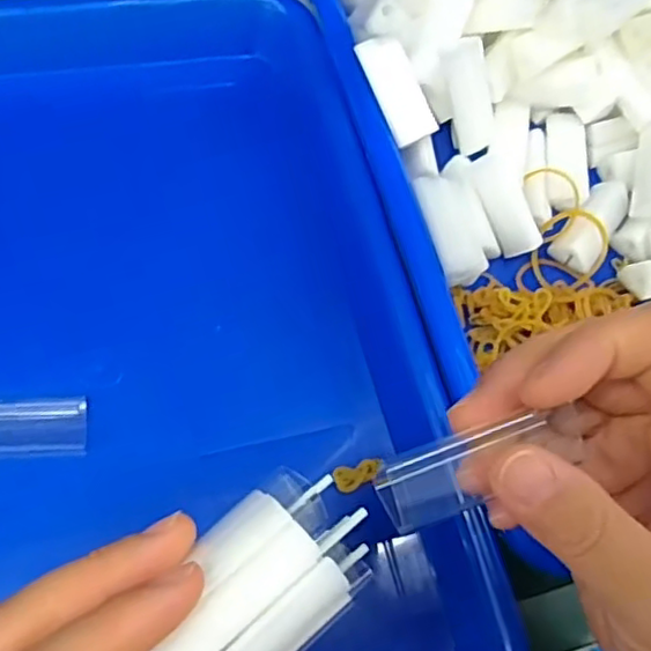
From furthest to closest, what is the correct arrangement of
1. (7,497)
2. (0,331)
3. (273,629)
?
(0,331) → (7,497) → (273,629)

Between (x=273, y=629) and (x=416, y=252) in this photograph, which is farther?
(x=416, y=252)

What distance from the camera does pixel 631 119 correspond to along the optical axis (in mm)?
339

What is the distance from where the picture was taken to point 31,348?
1.010ft

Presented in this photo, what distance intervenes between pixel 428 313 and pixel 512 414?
0.105 meters

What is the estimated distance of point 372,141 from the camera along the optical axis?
310 mm

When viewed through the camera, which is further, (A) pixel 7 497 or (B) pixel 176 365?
(B) pixel 176 365

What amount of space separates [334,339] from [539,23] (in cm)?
16.0

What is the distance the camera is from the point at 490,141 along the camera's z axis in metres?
0.330

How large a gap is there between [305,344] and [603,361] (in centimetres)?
15.4

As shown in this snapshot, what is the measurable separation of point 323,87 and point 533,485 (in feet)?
0.723

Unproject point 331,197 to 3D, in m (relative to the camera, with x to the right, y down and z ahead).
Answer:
(0.003, -0.054, 0.317)

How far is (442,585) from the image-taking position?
0.258m

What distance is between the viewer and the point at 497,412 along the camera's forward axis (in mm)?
183

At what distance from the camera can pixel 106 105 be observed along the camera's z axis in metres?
0.350

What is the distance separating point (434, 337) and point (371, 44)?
12.7 centimetres

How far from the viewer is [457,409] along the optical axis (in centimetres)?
18.7

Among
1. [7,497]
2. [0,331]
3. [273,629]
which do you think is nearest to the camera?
[273,629]

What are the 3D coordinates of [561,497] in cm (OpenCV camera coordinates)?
(5.7, 4.3, 16.8)

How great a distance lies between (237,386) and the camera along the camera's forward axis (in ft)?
1.001

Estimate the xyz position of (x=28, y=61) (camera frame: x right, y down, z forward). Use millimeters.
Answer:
(-139, -121, 342)

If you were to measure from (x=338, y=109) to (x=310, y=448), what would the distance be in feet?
0.491
